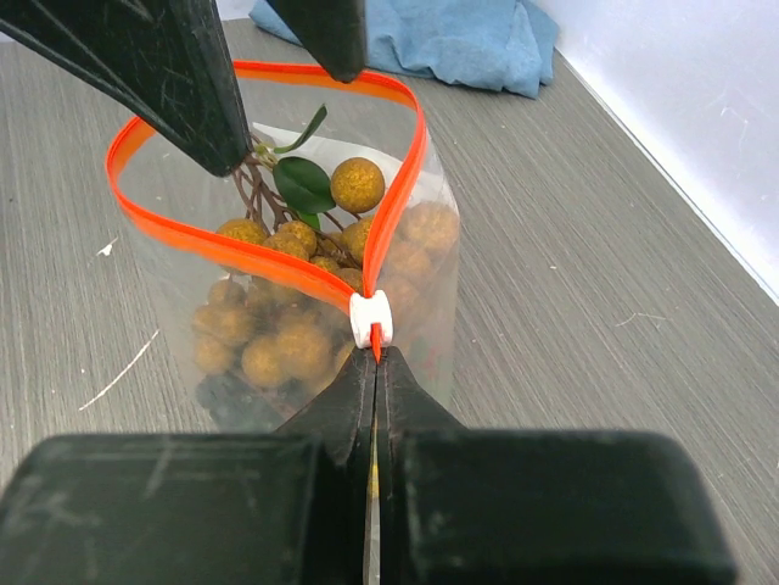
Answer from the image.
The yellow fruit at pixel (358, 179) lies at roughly 9 inches from the camera.
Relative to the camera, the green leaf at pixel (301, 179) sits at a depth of 10 inches.
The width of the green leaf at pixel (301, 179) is 1 inch.
